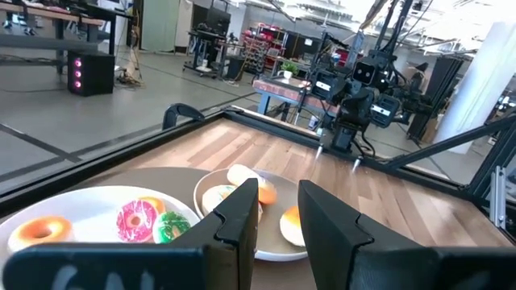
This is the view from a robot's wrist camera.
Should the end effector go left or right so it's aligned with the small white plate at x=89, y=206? left
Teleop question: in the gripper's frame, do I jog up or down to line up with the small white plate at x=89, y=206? down
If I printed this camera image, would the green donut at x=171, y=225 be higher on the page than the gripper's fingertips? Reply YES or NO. NO
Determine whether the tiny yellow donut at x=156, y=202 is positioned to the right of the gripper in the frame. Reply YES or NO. NO
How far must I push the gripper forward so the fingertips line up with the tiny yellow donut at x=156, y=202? roughly 17.2 cm
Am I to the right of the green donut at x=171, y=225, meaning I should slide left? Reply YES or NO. YES
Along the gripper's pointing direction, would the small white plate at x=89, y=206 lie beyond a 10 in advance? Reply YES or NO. NO
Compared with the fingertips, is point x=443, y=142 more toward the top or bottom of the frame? top
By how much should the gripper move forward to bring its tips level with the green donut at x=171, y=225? roughly 13.4 cm
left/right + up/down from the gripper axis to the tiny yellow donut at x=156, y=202 13.3 cm to the left, 11.1 cm down
